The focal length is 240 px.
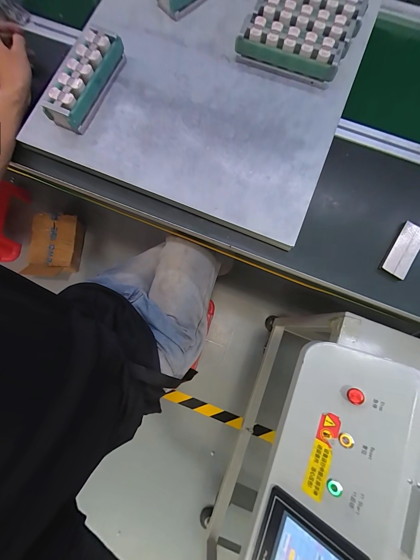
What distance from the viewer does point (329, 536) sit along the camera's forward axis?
13.60 inches

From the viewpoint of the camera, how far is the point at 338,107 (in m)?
0.473

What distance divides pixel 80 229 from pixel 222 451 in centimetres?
125.0

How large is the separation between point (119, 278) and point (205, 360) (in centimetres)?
69.9

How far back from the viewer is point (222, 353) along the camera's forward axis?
111.0cm

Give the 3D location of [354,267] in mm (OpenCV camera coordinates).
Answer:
(277, -23, 451)

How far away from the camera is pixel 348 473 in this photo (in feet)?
1.189

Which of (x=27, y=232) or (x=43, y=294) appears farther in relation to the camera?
(x=27, y=232)

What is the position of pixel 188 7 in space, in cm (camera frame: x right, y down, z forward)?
(-4.5, -57.9, 50.0)

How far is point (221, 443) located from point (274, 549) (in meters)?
0.716

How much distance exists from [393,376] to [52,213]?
1.402m

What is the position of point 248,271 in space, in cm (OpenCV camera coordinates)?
(19.0, -4.3, 117.6)

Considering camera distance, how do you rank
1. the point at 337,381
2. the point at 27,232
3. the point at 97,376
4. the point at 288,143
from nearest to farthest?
the point at 97,376 < the point at 337,381 < the point at 288,143 < the point at 27,232

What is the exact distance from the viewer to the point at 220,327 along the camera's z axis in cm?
113.4

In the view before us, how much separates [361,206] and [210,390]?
37.08 inches

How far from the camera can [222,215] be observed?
1.383 feet

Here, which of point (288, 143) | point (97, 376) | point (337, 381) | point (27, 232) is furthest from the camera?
point (27, 232)

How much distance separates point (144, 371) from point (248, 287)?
0.814m

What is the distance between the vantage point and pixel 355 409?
1.269 ft

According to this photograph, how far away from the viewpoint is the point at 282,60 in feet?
1.508

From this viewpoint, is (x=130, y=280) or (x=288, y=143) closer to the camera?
(x=288, y=143)

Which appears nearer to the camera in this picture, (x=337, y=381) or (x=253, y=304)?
(x=337, y=381)

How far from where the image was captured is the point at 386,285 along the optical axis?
0.429 m
